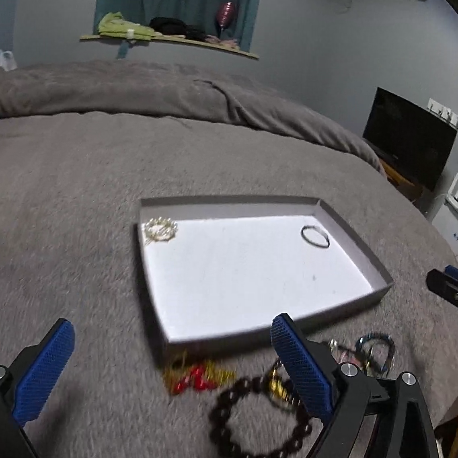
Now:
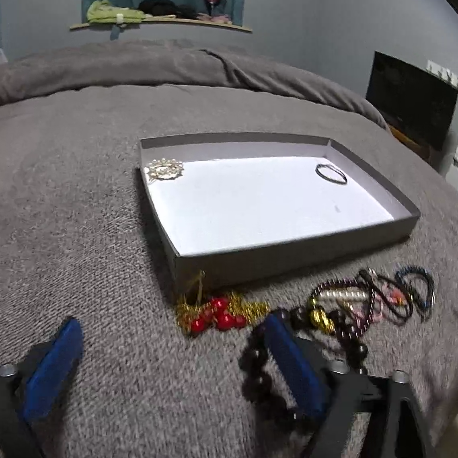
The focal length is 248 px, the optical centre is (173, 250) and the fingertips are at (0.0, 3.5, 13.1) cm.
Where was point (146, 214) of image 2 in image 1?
[141, 281]
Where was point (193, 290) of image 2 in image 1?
[178, 360]
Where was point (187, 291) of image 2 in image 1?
[173, 360]
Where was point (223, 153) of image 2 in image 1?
[217, 212]
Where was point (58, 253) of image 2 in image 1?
[64, 311]
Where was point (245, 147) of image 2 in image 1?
[238, 208]
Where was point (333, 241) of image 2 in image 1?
[302, 321]
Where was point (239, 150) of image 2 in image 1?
[231, 211]
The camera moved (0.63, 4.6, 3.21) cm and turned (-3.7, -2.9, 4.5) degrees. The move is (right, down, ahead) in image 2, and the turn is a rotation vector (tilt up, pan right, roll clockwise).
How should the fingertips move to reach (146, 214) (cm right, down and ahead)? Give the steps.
Same point in image 1: (141, 281)
Lens distortion: small
With the camera's turn undone = (141, 281) rotated by (3.7, 2.9, -4.5) degrees = (156, 267)
Shift in y = 267 - 214 = 53 px
Pixels from centre = 267 - 250 = 17 px
Depth = (focal length * move down - pixels from centre * move ahead) / shift = (248 * 4.6 - 17 * 3.21) / 53 = (1140.8 - 54.57) / 53 = 1086.23 / 53 = 20.5 cm
Right of the camera = (x - centre x) * depth / focal length = (146 - 173) * 20.5 / 248 = -2.2 cm
Down from the camera = (y - centre y) * depth / focal length = (214 - 250) * 20.5 / 248 = -3.0 cm
Offset = (right, down, depth) - fingertips = (-2.2, -3.0, 20.5) - (0.0, 3.5, 13.1) = (-2.2, -6.5, 7.4) cm
Between the fingers? no
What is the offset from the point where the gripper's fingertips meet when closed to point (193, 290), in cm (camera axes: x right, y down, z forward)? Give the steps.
Same point in image 1: (178, 360)
Lens distortion: too large to triangulate
Estimated depth ≈ 14.7 cm
Right of the camera = (x - centre x) * depth / focal length = (193 - 173) * 14.7 / 248 = 1.2 cm
Down from the camera = (y - centre y) * depth / focal length = (290 - 250) * 14.7 / 248 = 2.4 cm
Offset = (right, down, depth) - fingertips = (1.2, 2.4, 14.7) - (0.0, 3.5, 13.1) = (1.2, -1.1, 1.6) cm
Between the fingers? no
